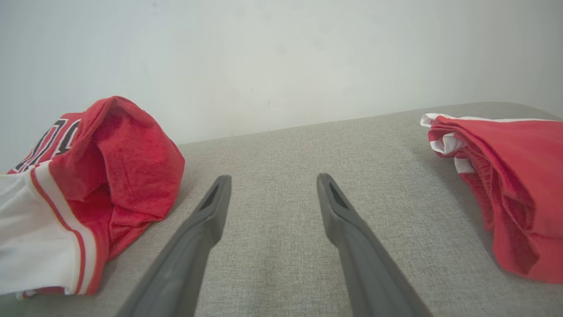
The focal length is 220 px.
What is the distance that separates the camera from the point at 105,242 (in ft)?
0.587

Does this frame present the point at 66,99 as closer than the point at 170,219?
No

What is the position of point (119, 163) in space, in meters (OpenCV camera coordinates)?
(-0.139, 0.006, 0.184)

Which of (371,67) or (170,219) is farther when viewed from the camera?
(371,67)

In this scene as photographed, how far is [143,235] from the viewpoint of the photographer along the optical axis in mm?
205

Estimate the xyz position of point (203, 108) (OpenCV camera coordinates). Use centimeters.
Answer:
(-18.3, -11.5, 51.0)

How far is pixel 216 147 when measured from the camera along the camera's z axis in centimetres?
33.1

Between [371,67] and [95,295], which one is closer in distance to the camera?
[95,295]

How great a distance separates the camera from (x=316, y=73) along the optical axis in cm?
43.0

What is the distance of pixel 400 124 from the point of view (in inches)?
11.84

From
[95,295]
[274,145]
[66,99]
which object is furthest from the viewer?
[66,99]

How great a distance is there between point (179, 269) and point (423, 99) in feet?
1.622

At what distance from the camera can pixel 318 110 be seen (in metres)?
0.472

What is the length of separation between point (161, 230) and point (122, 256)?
3.7 centimetres

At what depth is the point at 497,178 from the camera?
0.137 metres

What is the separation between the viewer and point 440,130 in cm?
18.3

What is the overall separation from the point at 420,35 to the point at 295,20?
0.216 meters

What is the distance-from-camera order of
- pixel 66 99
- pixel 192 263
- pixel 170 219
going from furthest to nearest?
pixel 66 99 > pixel 170 219 > pixel 192 263

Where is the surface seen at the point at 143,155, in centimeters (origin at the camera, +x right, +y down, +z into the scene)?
(-12.7, -0.1, 19.8)

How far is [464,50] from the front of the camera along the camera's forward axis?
0.362 meters

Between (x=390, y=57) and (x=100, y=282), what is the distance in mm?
501

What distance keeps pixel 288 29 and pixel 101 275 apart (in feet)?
1.417
